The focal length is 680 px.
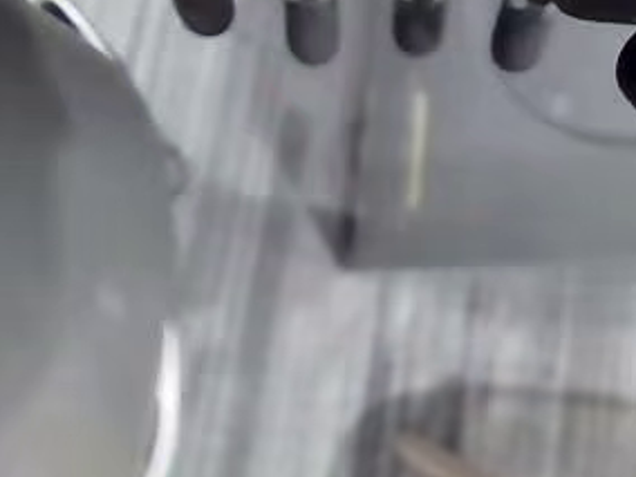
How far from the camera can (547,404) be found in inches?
28.18

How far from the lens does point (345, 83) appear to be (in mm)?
660

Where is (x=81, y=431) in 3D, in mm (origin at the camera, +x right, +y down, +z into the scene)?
(-42, 34, 128)

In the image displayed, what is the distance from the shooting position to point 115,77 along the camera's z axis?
0.16 metres

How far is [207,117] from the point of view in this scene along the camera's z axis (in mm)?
615

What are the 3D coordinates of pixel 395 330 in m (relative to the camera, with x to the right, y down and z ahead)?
(0.076, 0.089, 0.664)

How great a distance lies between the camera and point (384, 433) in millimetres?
654

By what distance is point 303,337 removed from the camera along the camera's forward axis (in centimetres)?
63.4

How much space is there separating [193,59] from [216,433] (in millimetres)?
331

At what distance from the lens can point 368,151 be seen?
62.7cm

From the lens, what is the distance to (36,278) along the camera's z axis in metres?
0.12

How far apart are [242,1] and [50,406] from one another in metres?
0.57

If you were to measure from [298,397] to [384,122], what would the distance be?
26.1 cm

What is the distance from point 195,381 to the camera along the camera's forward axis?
1.970 ft

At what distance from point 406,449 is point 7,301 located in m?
0.58

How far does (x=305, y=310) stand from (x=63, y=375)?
0.52 metres

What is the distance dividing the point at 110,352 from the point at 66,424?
0.02 metres

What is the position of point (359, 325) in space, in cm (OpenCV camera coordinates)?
(4.0, 8.3, 65.2)
